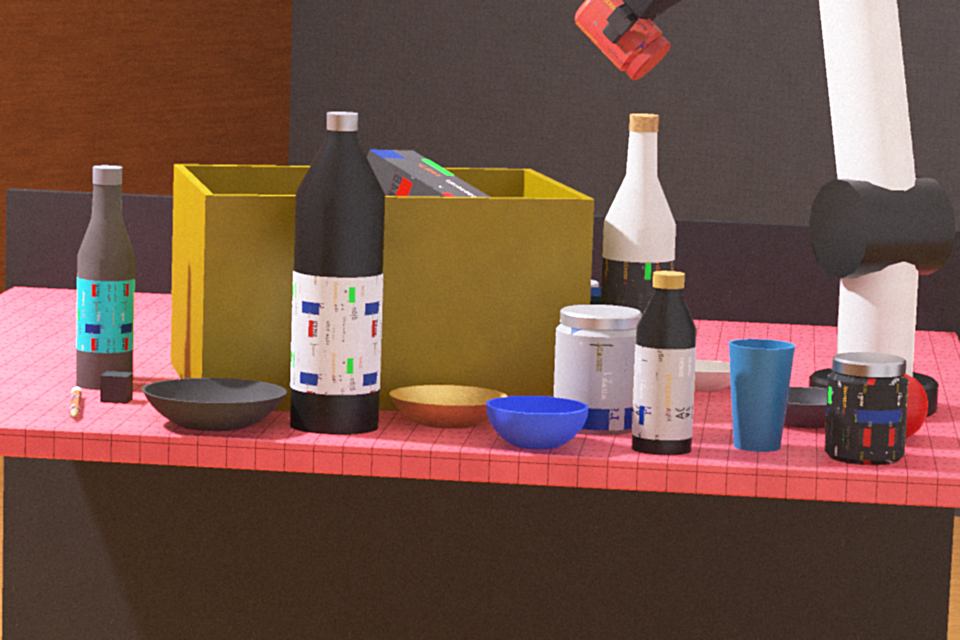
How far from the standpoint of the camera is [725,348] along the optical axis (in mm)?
3579

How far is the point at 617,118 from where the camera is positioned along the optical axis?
716.3 centimetres

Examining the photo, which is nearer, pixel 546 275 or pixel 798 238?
pixel 546 275

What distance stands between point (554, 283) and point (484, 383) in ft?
0.412

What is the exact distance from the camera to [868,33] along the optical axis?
315.0 centimetres

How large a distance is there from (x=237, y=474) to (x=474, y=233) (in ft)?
2.972

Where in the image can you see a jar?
[598,364]

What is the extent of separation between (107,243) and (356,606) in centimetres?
90.8

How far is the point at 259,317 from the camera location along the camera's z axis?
10.020 feet

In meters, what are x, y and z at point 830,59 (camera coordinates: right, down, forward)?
(0.367, -0.273, 3.173)

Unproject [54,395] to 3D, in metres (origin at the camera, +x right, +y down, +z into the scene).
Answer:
(-0.439, 0.078, 3.121)

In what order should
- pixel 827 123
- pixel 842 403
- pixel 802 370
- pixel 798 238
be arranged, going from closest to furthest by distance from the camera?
pixel 842 403 < pixel 802 370 < pixel 798 238 < pixel 827 123

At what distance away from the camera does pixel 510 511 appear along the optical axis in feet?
12.659

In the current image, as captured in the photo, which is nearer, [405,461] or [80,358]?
[405,461]

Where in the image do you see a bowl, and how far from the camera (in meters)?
[444, 404], 3.079 meters

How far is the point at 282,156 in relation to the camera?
775.5 centimetres

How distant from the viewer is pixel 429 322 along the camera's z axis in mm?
3091

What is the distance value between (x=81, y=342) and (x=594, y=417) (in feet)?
1.836

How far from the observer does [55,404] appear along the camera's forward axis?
307.0 centimetres
